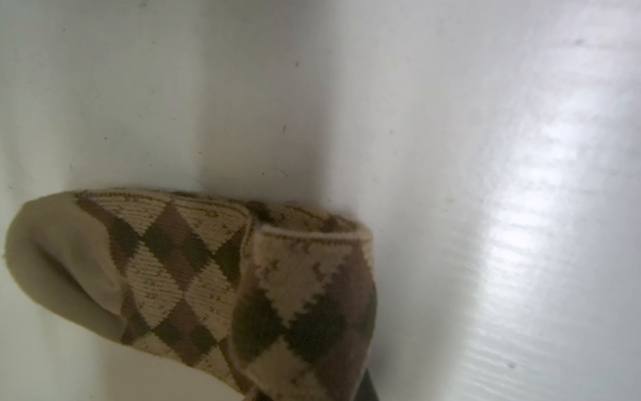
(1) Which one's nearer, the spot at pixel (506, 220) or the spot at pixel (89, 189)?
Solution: The spot at pixel (506, 220)
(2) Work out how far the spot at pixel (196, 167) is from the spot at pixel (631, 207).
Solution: 131 millimetres
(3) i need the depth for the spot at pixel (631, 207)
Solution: 70 millimetres
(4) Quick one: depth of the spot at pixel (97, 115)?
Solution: 117 millimetres
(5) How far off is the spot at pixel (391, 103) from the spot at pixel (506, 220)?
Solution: 45 millimetres
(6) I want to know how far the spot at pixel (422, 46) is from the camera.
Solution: 74 millimetres
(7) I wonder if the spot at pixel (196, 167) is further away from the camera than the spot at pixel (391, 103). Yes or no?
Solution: Yes
